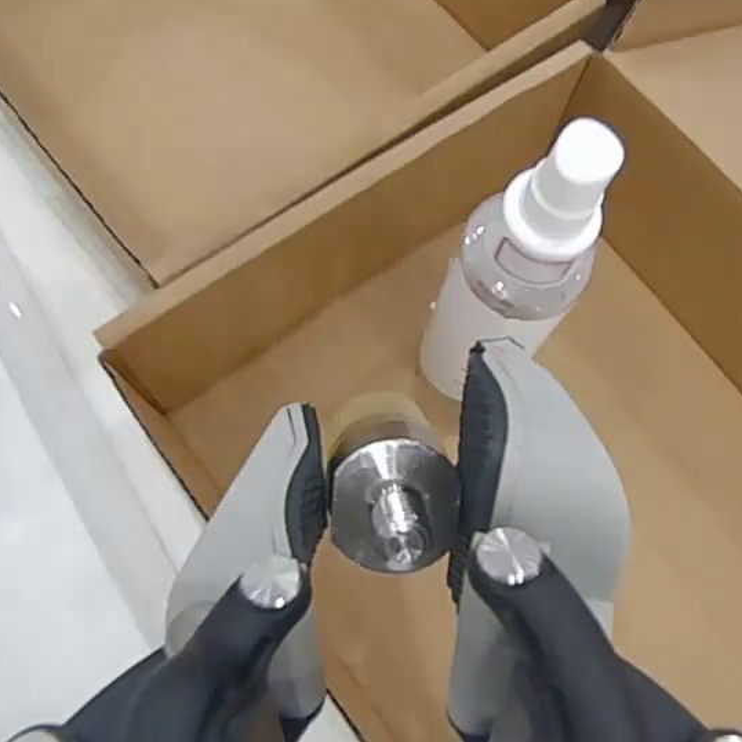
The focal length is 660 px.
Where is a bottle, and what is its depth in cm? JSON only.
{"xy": [520, 275], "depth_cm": 17.6}
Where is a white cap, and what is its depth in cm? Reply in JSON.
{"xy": [556, 199], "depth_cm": 15.3}
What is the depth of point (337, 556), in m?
0.250
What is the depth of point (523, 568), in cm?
8.7
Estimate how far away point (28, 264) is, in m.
0.276
